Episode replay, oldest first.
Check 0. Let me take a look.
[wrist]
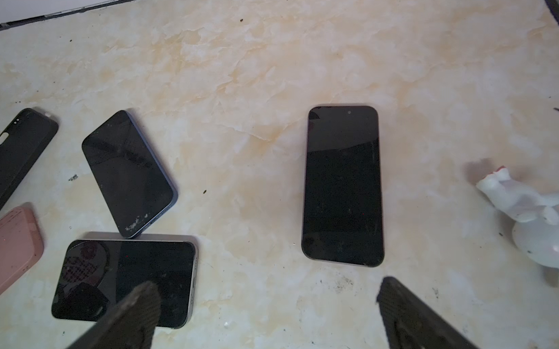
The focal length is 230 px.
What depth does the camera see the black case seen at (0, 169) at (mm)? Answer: 288 millimetres.
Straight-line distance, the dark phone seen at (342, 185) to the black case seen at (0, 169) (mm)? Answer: 444 millimetres.
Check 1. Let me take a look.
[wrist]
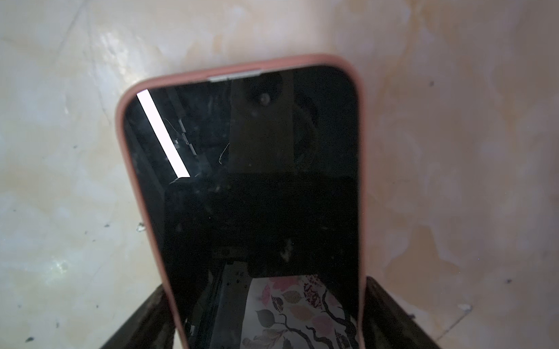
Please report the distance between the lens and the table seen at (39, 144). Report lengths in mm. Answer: 74 millimetres.
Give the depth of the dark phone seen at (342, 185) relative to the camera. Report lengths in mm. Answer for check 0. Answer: 222 millimetres.
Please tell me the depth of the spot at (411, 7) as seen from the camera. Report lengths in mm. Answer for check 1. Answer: 73 millimetres.
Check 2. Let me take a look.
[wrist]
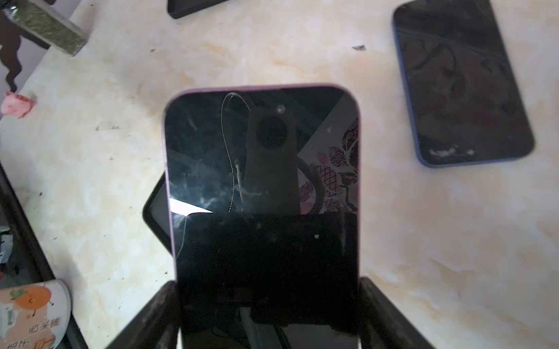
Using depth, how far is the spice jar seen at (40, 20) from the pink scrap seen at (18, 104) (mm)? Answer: 144 millimetres.
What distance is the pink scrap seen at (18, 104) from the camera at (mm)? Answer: 363 millimetres.
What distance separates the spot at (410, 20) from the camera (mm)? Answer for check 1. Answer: 74 millimetres.
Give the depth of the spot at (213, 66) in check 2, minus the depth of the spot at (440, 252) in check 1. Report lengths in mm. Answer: 172 millimetres.
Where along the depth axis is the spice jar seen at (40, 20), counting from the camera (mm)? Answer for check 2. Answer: 318 millimetres.
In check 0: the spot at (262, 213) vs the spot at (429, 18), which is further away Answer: The spot at (429, 18).
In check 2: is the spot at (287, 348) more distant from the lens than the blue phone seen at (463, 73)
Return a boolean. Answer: False
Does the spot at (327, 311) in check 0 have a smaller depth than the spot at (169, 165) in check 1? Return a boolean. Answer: False
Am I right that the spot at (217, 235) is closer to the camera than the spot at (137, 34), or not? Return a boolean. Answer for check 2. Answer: True
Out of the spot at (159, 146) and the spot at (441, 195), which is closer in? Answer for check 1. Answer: The spot at (159, 146).
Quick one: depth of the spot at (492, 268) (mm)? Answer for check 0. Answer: 198 millimetres.
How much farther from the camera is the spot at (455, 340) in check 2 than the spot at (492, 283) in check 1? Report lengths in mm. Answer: 55 millimetres.
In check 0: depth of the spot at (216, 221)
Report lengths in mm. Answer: 237 millimetres.
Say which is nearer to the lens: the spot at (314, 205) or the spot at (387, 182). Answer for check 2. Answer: The spot at (314, 205).
